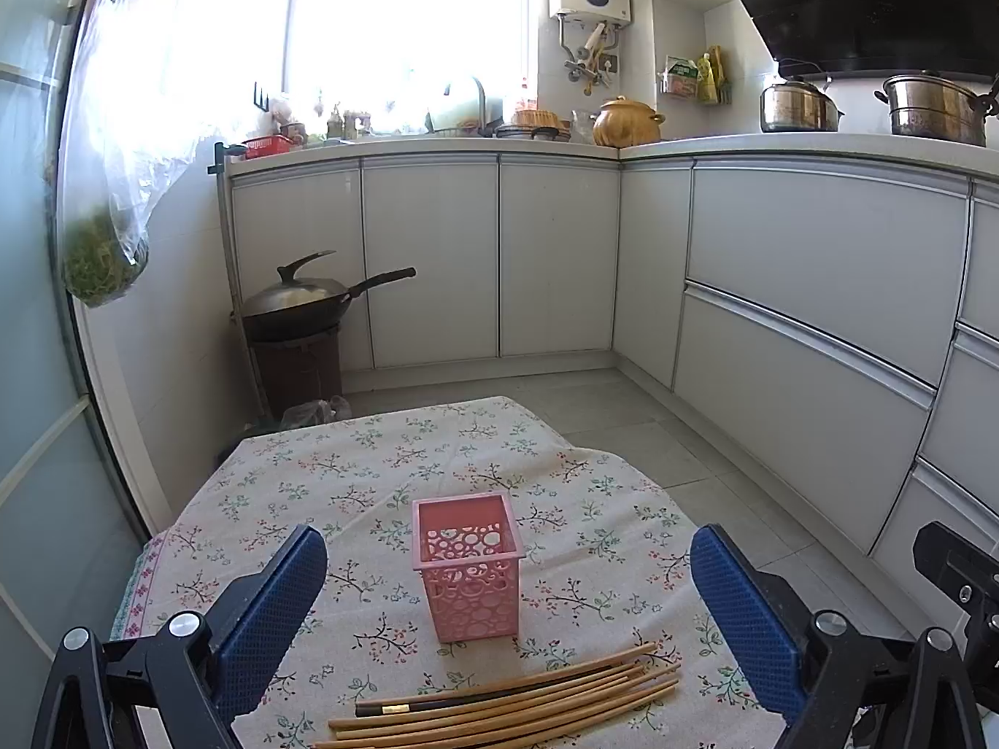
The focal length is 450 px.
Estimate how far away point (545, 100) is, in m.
1.59
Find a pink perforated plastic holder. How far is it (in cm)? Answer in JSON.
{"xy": [468, 542], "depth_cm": 35.1}
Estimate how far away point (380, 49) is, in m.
1.40
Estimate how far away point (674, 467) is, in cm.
103.6
